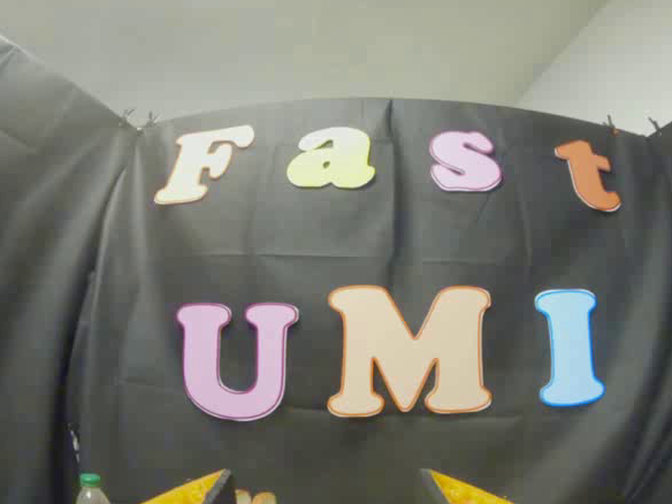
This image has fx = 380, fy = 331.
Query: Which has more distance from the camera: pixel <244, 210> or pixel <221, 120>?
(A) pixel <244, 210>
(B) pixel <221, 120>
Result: B
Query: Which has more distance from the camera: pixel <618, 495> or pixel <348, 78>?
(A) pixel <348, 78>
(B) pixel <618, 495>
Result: A
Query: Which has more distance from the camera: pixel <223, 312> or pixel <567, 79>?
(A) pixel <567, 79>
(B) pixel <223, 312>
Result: A
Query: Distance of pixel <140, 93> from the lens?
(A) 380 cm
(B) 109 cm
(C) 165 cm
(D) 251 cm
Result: C
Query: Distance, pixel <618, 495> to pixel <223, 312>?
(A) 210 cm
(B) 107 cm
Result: B
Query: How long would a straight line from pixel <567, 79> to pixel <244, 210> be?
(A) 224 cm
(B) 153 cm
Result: B
